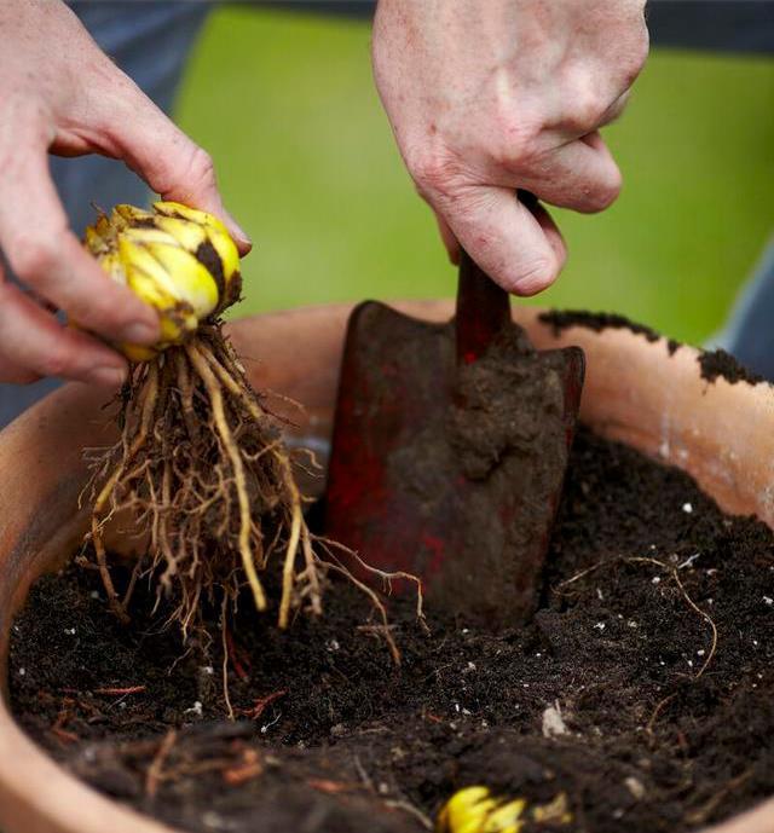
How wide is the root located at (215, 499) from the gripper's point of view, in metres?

~0.070 m

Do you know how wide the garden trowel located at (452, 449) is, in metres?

~0.086 m

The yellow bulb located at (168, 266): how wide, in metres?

~0.049 m

